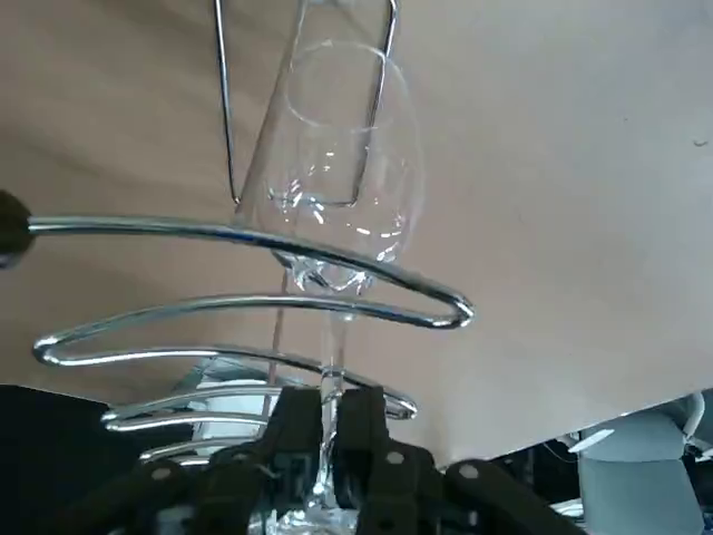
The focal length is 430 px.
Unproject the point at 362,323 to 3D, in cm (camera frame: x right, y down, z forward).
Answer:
(0.4, 7.0, 58.2)

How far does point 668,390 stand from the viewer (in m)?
0.78

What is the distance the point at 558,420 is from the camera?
2.881ft

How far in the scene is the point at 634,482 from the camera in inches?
58.95

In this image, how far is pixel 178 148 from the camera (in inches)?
14.40

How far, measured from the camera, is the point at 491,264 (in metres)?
0.49

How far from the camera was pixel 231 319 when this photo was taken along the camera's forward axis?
22.31 inches

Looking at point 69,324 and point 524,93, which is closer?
point 524,93

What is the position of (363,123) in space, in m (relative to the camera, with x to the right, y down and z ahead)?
(0.003, -0.121, 0.350)

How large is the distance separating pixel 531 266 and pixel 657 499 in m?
1.50

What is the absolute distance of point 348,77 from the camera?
322 millimetres

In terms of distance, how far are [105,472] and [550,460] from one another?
71.03 inches

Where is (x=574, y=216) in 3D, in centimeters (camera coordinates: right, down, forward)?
(22.0, -5.7, 44.0)

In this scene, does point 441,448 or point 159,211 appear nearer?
point 159,211

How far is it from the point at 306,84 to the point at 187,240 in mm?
219

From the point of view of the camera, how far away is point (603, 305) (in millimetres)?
565

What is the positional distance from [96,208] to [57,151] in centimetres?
6.5

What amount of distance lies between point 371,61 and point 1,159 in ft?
1.07

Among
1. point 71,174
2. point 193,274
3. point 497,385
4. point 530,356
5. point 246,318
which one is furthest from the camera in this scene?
point 497,385

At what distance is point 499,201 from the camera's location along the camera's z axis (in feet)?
1.38

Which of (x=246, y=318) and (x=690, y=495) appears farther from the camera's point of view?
(x=690, y=495)

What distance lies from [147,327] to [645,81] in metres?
0.60

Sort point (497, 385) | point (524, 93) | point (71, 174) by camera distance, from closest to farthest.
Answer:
point (524, 93)
point (71, 174)
point (497, 385)
